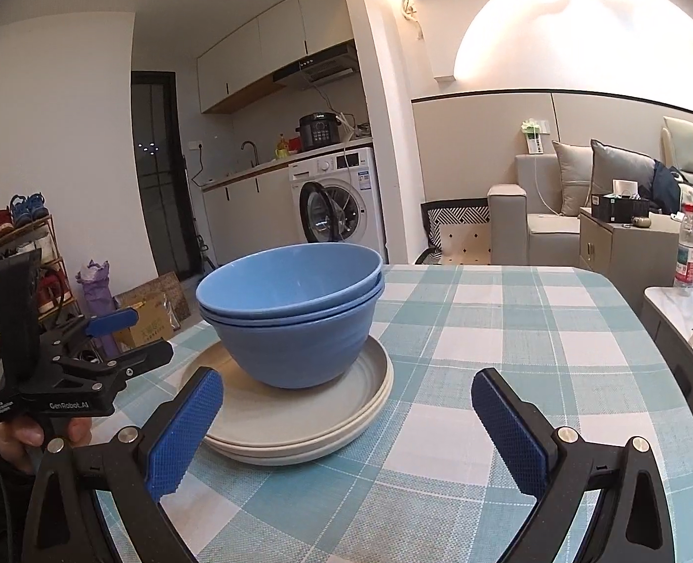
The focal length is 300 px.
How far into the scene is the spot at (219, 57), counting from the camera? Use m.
around 2.11m
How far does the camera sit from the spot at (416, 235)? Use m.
around 1.95m
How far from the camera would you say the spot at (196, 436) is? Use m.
around 0.08m
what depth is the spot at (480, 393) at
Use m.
around 0.10m
